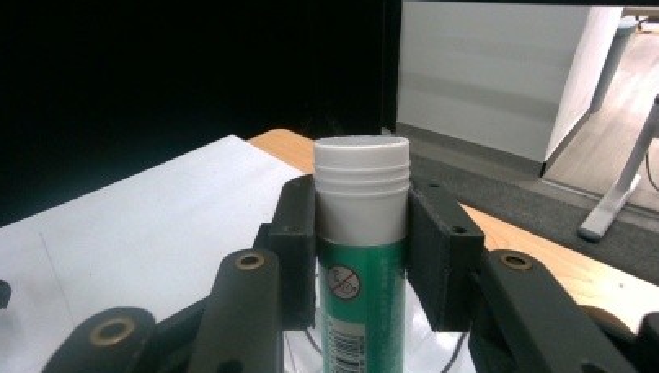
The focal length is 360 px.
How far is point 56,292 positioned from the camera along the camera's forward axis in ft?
1.132

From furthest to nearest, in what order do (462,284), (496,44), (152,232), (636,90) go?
1. (636,90)
2. (496,44)
3. (152,232)
4. (462,284)

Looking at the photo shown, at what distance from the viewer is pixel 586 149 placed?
1734 millimetres

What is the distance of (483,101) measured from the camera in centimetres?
157.0

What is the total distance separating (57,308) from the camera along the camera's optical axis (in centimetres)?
32.9

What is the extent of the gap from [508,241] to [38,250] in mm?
524

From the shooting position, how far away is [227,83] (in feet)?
3.380

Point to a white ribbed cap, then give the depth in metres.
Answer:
(361,235), 0.089 metres

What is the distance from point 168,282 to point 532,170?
160.8 cm

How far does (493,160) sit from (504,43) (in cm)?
52.3

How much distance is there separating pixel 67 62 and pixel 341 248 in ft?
2.869

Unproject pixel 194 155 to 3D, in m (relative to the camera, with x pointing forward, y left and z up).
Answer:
(0.561, 0.214, 0.049)

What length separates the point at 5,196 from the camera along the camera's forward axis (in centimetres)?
72.4

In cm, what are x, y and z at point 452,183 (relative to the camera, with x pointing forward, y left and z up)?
(157.5, -54.6, 1.5)

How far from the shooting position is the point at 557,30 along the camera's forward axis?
1263 mm

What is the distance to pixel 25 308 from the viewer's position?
13.03 inches

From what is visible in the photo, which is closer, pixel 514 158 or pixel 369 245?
pixel 369 245

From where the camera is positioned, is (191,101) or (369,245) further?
(191,101)
